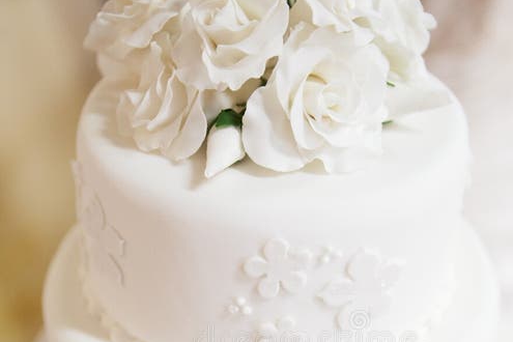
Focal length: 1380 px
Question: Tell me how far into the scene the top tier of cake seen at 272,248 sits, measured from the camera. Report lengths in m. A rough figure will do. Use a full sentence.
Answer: The z-distance from the camera to the top tier of cake seen at 272,248 is 0.72 metres.

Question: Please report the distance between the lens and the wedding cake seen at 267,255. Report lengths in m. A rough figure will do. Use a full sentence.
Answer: The depth of the wedding cake seen at 267,255 is 0.72 metres.

